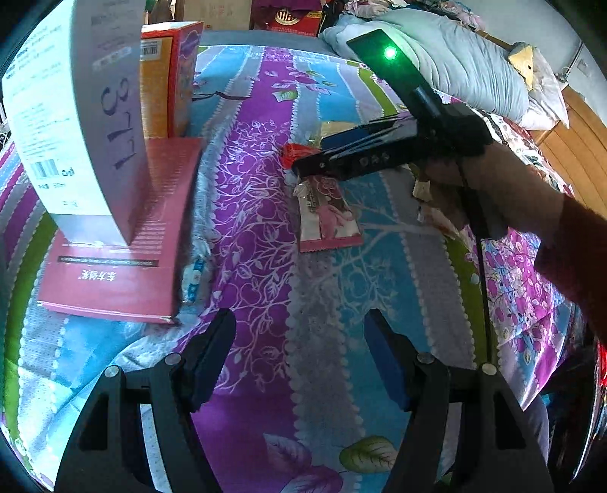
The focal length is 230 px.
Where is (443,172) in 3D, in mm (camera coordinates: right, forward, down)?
(105, 144, -60)

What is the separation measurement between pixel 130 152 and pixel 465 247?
0.33 metres

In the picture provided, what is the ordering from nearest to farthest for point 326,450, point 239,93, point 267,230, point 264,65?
point 326,450, point 267,230, point 239,93, point 264,65

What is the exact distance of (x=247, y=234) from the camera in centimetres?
15.6

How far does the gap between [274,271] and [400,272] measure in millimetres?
111

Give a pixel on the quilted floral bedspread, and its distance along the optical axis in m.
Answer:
(261,235), 0.162 m

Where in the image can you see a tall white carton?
[75, 125]

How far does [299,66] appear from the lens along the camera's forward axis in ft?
1.35

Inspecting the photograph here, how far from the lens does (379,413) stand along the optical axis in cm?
12.5

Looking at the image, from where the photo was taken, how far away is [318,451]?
107 millimetres

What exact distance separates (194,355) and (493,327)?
0.897 feet

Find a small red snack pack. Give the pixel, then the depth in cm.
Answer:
[293, 152], 22.6 cm

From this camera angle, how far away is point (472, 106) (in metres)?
0.57

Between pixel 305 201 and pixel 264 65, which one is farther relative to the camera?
pixel 264 65

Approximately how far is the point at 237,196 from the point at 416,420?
0.19 m

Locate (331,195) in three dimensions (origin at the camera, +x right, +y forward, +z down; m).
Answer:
(0.025, 0.201, -0.050)

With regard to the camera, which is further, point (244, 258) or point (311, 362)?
point (244, 258)

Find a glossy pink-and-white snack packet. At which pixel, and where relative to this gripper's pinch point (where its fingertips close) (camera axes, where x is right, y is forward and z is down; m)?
[326, 216], offset (0.020, 0.061, -0.065)

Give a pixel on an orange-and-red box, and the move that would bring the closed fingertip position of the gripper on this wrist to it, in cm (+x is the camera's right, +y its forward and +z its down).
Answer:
(166, 80), offset (-11.8, 0.4, -18.5)

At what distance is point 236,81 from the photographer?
0.31 meters

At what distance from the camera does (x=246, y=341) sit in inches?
5.27

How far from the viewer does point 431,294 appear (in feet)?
0.61

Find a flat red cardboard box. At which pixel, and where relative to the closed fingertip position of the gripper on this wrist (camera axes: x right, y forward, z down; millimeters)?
(125, 262), offset (-116, -10, -29)
